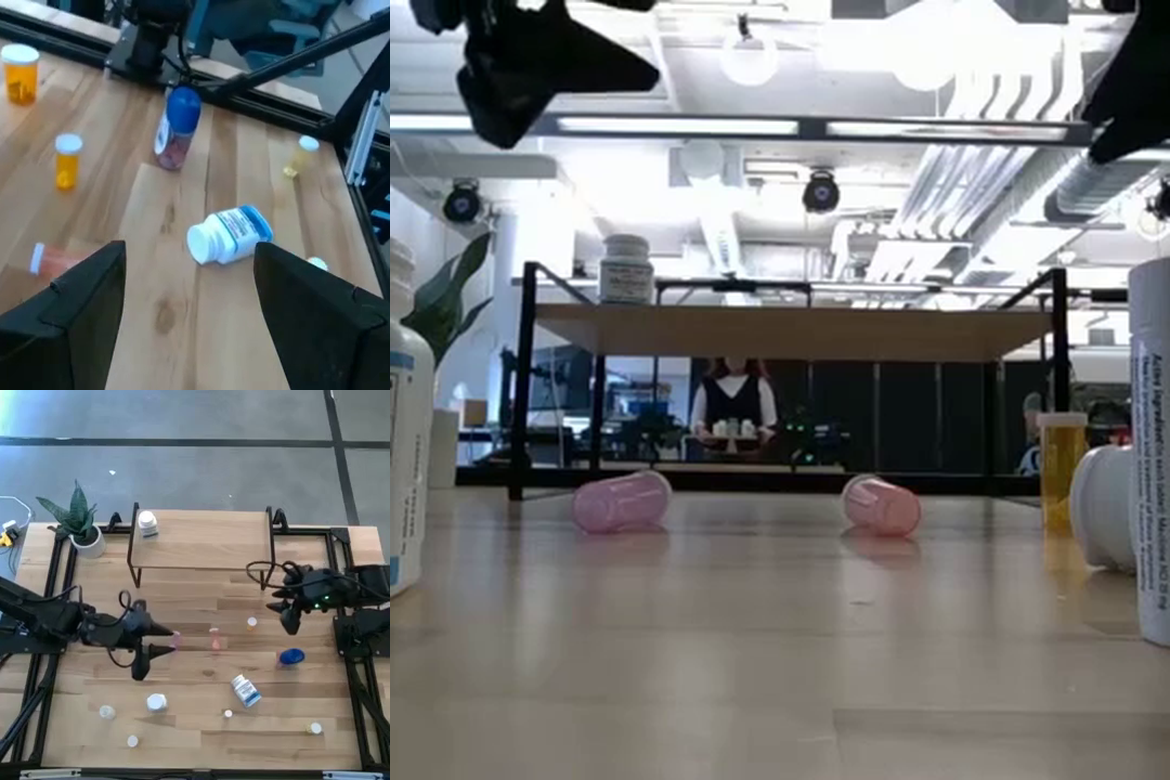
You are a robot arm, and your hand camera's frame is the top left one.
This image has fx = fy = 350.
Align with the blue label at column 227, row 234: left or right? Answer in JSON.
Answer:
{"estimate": "right"}
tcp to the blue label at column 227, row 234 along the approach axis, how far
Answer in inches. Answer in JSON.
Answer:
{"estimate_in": 9.1}
